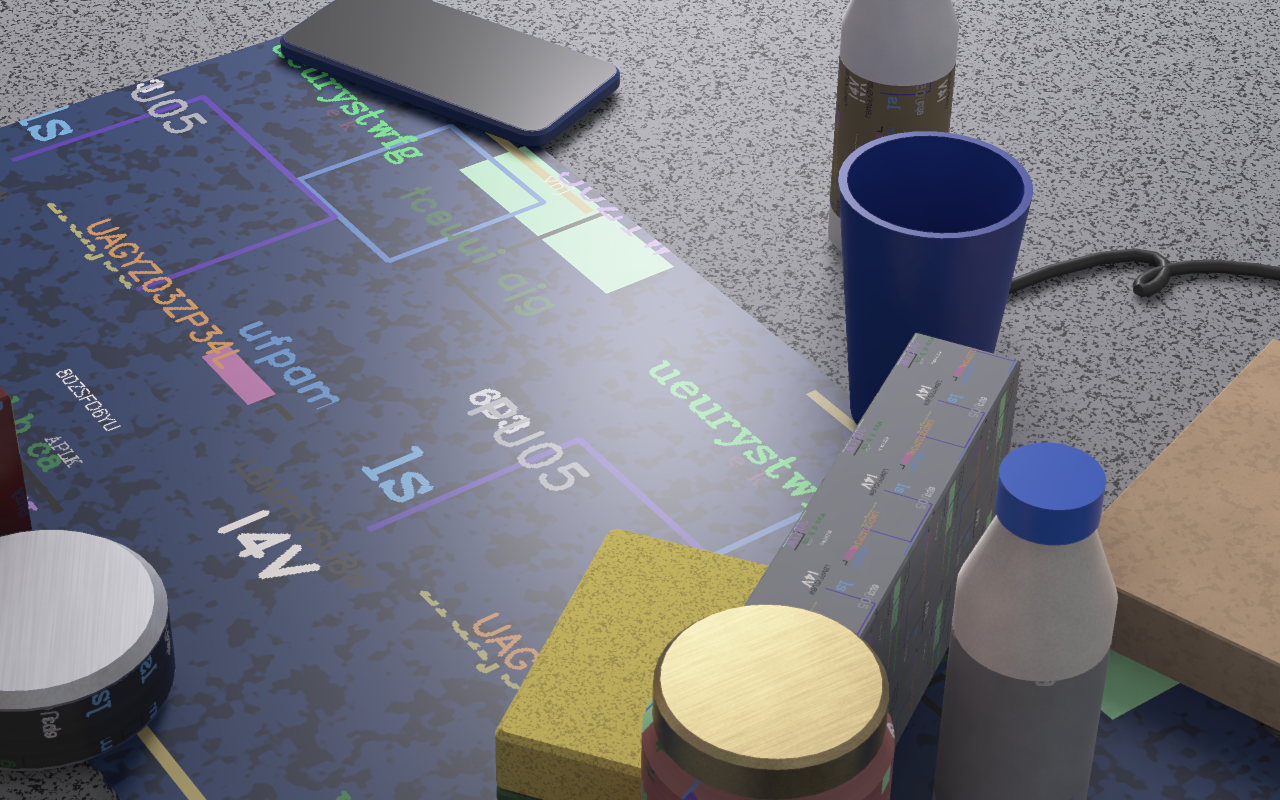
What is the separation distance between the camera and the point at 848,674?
73.4 cm

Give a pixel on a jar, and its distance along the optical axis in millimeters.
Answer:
(767, 711), 723 millimeters

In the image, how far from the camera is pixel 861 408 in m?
1.011

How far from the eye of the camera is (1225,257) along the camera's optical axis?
1.115m

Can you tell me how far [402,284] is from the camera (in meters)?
1.088

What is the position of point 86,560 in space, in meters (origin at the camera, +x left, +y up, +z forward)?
(0.182, -0.053, 0.902)

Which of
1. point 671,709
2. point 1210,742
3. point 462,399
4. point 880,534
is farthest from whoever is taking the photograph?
point 462,399

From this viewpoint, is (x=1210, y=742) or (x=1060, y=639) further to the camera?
(x=1210, y=742)

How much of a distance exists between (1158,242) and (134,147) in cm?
43.0

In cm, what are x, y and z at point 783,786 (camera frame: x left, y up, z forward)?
(-3.7, -10.0, 71.3)

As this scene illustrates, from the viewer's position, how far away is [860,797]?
0.725 m

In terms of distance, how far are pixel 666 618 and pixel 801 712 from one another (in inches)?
6.71

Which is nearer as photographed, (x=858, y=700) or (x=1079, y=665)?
(x=858, y=700)

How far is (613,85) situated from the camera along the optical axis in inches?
47.23

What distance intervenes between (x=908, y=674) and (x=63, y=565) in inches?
10.91

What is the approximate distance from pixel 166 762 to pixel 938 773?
24.5 cm

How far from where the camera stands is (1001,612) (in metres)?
0.784

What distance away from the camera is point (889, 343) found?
97.8cm
